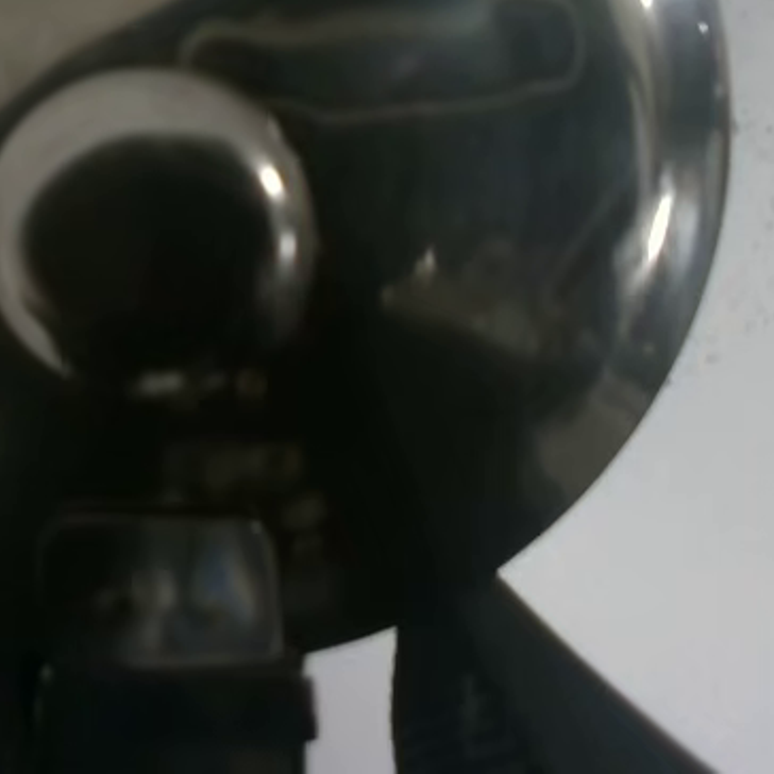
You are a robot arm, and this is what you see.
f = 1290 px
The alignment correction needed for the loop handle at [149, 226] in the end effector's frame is 0.8 cm to the left and 4.1 cm up.
